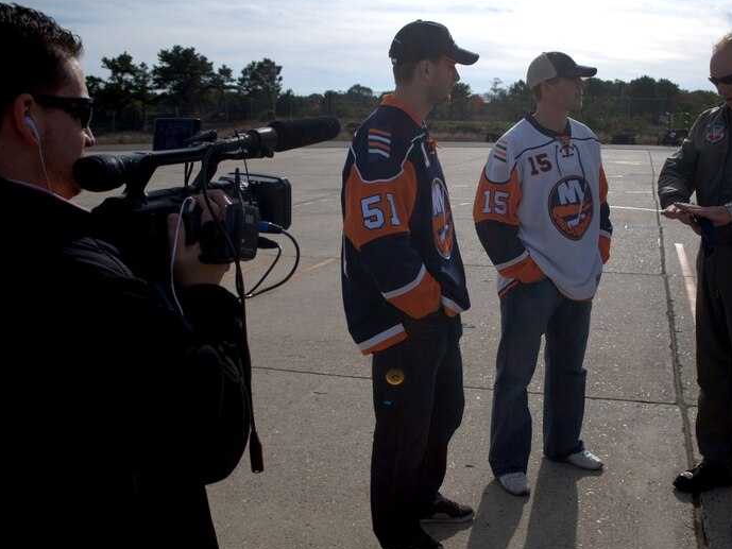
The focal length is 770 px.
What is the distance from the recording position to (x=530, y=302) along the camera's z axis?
11.4ft

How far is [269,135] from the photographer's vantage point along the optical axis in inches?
75.5

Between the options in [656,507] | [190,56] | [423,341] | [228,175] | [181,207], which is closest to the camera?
[181,207]

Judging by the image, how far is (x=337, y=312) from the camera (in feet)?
21.1

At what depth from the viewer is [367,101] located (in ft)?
192

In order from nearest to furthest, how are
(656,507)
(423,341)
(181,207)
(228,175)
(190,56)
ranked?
(181,207) → (228,175) → (423,341) → (656,507) → (190,56)

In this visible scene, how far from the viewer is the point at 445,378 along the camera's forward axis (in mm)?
3042

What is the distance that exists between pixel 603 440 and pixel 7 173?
3444mm

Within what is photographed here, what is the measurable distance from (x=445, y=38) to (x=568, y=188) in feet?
3.38

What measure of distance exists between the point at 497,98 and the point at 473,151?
3371 centimetres

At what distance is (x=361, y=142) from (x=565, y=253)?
1.23 meters

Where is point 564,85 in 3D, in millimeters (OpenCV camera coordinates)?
(904, -860, 3493)

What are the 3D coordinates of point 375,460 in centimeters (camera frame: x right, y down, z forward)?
(4, 71, 291)

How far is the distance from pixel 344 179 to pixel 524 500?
170 cm

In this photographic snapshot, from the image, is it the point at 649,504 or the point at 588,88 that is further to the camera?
the point at 588,88

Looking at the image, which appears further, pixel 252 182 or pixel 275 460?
pixel 275 460

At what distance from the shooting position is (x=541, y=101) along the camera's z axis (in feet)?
11.7

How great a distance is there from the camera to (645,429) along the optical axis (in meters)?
4.12

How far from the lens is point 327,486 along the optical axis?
11.7 feet

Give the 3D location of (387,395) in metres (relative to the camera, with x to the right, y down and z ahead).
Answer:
(0.08, 0.45, 2.82)

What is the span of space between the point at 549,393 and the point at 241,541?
1.61 meters

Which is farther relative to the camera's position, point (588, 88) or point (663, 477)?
point (588, 88)

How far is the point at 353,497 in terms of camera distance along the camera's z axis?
11.4 feet
